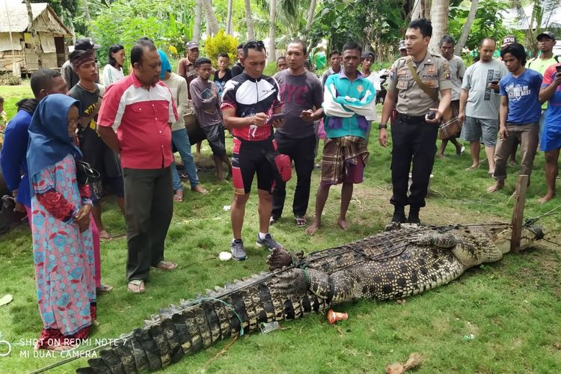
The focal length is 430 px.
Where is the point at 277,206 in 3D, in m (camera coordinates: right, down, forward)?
(-0.04, 0.23, 5.17)

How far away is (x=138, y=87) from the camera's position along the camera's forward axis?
130 inches

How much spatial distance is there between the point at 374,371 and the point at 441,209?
134 inches

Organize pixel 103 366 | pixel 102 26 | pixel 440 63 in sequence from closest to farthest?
pixel 103 366 → pixel 440 63 → pixel 102 26

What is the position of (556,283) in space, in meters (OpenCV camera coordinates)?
(2.33, 0.81, 3.63)

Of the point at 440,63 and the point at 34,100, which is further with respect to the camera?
the point at 440,63

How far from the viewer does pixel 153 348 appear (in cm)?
257

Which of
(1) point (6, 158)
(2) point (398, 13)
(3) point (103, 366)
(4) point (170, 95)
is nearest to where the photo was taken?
(3) point (103, 366)

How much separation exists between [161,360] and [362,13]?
15.6m

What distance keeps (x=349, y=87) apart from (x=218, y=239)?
7.03ft

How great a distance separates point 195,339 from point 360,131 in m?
2.83

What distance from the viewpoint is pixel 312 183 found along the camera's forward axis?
658 centimetres

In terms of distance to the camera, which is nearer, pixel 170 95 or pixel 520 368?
pixel 520 368

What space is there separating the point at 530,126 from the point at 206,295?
4.69 meters

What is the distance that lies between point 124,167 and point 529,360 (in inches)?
124

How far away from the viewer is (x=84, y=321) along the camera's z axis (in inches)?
115

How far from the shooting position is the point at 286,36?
24.9 metres

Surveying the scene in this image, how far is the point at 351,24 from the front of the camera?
635 inches

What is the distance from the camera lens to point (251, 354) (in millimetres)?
2775

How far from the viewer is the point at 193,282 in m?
3.73

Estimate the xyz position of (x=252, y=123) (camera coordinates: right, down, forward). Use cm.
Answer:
(-24, -54, 368)

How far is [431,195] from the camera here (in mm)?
6066

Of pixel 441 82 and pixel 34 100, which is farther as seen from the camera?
pixel 441 82
